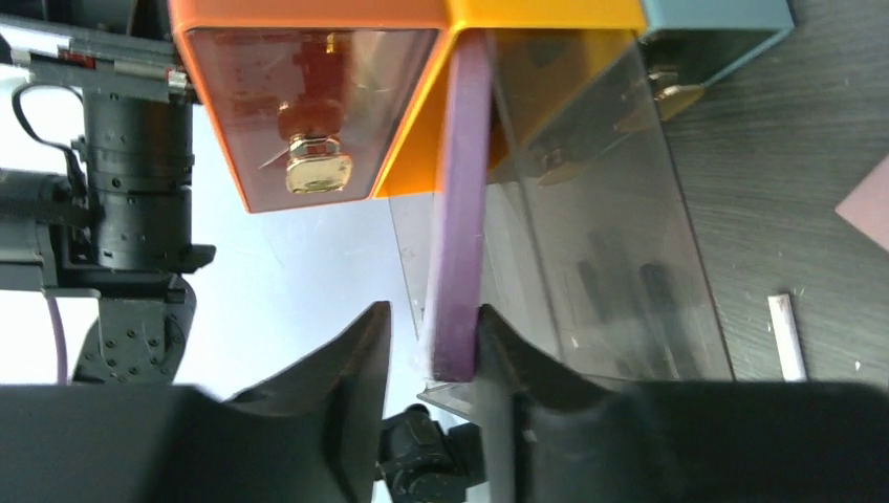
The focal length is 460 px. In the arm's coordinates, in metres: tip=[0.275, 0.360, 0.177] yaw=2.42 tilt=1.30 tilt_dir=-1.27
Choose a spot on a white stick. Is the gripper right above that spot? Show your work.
White stick: pixel (779, 301)
Going straight down, the gripper lands at: (778, 258)
Offset right in the image ≈ 0.007 m
Offset up in the image ≈ -0.016 m
Image right, in the arm's axes = (cos(yaw), sin(yaw)) = (cos(2.42), sin(2.42)) = (-0.751, 0.661)
Image up, in the arm's axes = (-sin(yaw), cos(yaw)) = (-0.661, -0.751)
Move = offset right × image right + offset up × image up = 0.007 × (-0.751, 0.661) + (-0.016) × (-0.661, -0.751) = (0.005, 0.017) m
Target = tip + move = (0.275, 0.360) + (0.005, 0.017) = (0.280, 0.377) m
Length of the move = √(0.005² + 0.017²) = 0.018 m
Lined up (within 0.02 m)? 0.018 < 0.02, so yes
